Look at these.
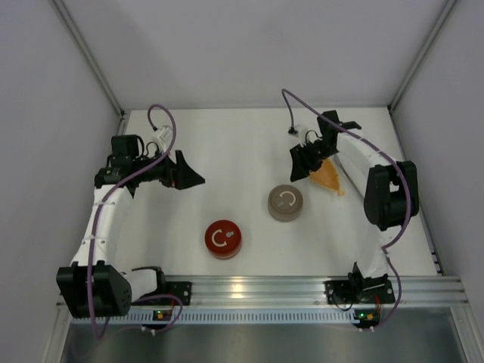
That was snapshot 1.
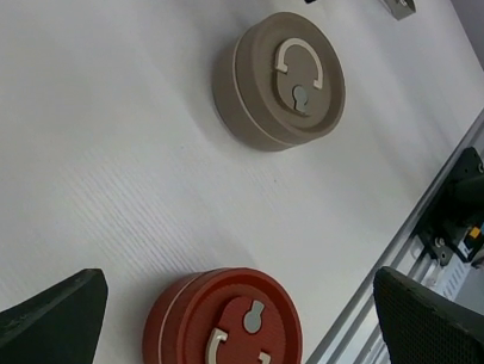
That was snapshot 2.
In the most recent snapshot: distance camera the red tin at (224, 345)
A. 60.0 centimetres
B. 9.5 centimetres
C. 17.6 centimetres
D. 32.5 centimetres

D

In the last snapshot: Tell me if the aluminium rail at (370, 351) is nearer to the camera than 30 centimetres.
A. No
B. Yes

A

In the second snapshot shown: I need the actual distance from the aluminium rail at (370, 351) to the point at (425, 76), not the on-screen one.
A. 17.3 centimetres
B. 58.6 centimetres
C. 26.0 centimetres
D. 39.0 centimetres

D

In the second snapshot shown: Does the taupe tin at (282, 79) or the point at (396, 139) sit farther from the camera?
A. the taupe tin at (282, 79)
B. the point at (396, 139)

B

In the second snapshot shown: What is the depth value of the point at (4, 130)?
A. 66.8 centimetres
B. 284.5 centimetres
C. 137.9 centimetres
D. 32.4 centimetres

D

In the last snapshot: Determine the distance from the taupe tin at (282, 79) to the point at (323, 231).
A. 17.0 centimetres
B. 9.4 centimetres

A

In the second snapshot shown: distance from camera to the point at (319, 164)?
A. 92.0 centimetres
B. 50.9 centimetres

B

